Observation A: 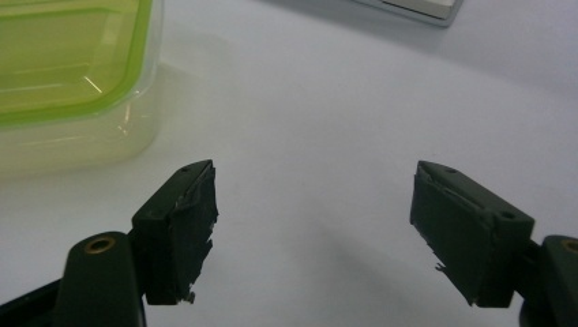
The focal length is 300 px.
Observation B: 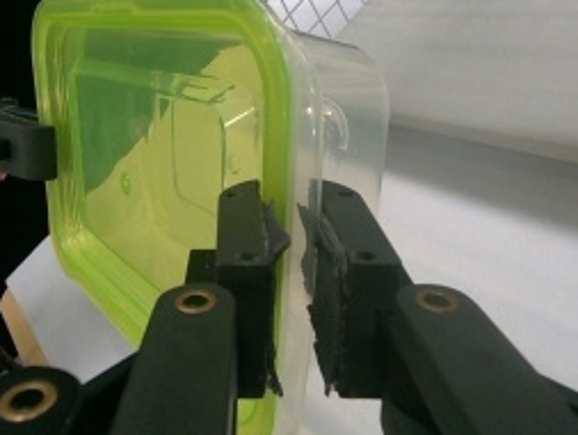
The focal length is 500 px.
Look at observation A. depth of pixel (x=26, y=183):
6 in
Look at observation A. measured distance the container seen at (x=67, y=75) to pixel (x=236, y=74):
5 in
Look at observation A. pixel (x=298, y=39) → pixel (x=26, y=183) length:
8 in
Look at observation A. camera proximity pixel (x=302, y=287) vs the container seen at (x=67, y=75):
Pixel (x=302, y=287)
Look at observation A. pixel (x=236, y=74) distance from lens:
8 in
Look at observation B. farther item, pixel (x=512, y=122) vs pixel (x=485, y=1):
Pixel (x=485, y=1)
